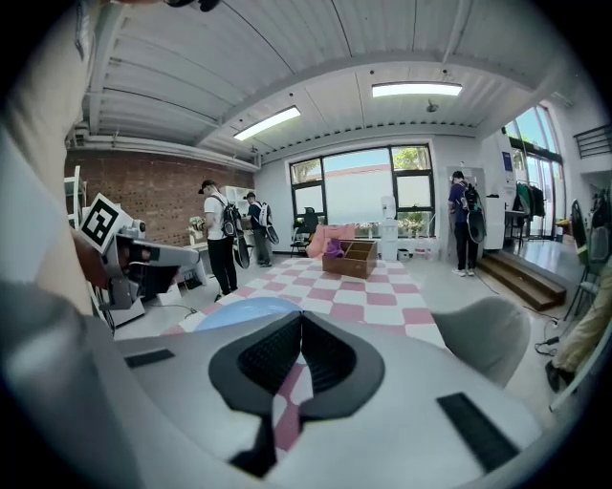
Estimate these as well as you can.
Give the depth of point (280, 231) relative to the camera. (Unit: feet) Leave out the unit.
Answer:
13.5
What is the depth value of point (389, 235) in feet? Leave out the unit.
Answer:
8.8
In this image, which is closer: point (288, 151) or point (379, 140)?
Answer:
point (379, 140)
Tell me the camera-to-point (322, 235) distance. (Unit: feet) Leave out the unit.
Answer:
7.8
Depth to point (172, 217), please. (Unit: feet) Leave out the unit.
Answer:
6.9
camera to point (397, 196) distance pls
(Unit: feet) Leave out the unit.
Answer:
9.6
